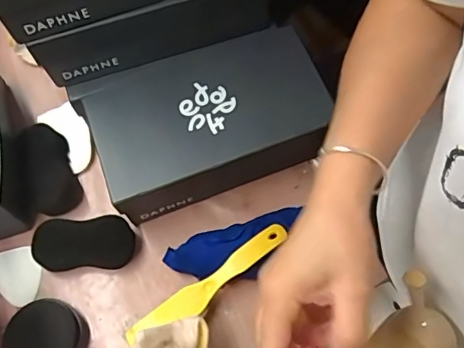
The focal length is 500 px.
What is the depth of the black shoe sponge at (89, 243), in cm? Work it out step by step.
Edges: (31, 245), (135, 240)
True size ≈ 13.8 cm
Size in pixels = √((135 − 31)² + (245 − 240)²) = 104 px
Depth = focal length × true size ÷ size in pixels = 500 × 13.8 ÷ 104 = 66.3 cm
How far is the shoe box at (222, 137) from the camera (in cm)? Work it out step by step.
Edges: (99, 160), (320, 76)
True size ≈ 31.4 cm
Size in pixels = √((320 − 99)² + (160 − 76)²) = 236 px
Depth = focal length × true size ÷ size in pixels = 500 × 31.4 ÷ 236 = 66.5 cm
